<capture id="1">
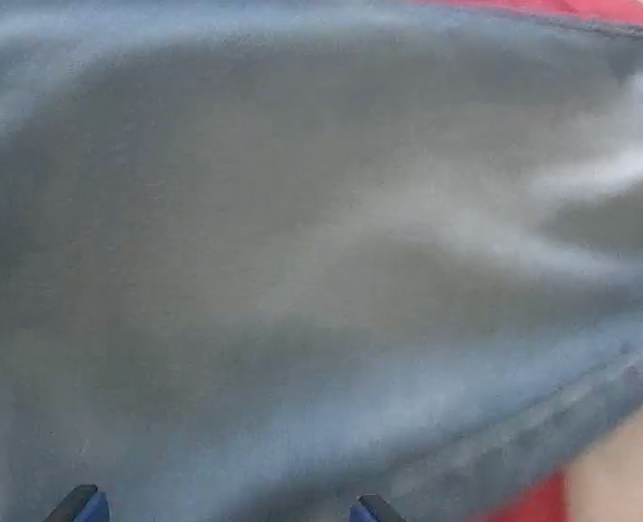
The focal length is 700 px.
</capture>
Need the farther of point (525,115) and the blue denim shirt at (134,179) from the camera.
Point (525,115).

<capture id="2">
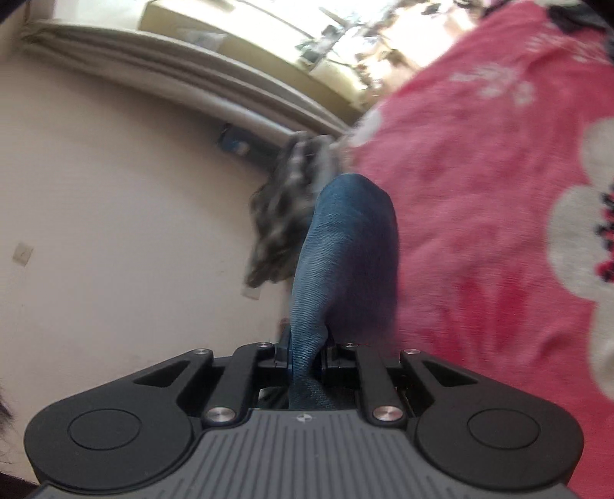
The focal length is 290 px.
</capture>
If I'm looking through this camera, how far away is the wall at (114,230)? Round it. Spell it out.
Forty-one inches.

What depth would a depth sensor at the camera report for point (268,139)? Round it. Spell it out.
Fifty-four inches.

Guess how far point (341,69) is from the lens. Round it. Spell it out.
Sixty-nine inches.

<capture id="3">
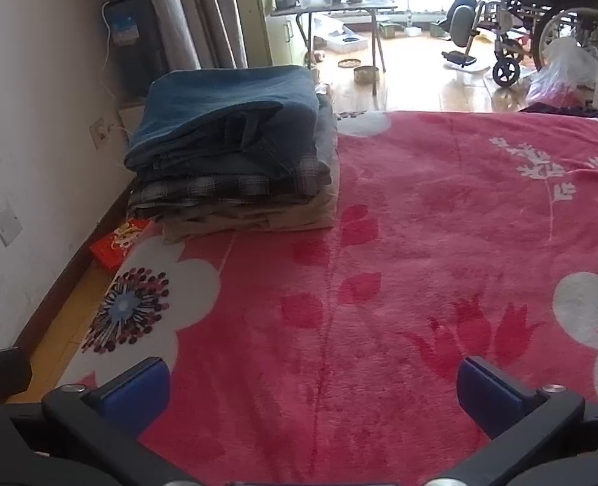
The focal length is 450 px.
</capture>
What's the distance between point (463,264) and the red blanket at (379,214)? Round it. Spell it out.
Five inches.

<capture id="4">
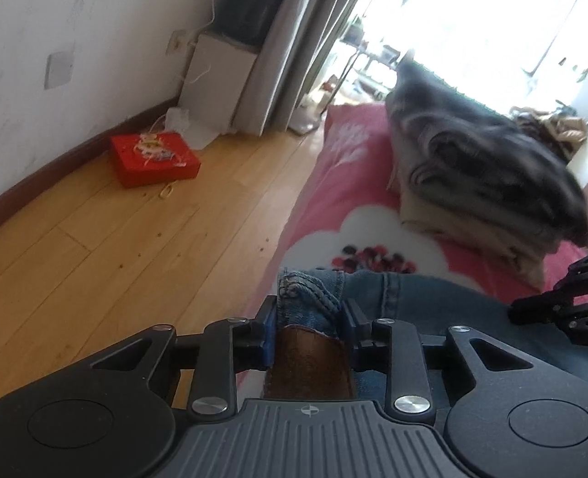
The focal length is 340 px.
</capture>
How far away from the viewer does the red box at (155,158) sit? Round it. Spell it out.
Thirty-six inches.

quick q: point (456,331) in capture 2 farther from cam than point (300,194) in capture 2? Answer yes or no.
No.

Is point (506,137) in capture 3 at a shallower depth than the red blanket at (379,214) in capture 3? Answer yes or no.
No.

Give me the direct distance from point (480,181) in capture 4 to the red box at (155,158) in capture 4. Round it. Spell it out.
Thirty-four inches.

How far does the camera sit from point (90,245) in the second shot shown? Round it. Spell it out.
Thirty-eight inches.

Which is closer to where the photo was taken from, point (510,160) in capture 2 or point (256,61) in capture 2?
Point (510,160) in capture 2.

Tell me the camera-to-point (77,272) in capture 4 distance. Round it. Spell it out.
Twenty-five inches.

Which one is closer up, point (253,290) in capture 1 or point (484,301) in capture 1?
Point (253,290) in capture 1.

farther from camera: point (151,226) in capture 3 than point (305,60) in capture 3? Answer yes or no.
No.

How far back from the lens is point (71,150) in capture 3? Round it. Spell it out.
Fifty-one inches.

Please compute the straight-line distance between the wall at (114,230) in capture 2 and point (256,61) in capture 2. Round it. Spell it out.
Fifty inches.

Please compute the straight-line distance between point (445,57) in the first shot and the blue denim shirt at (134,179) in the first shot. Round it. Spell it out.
Five inches.

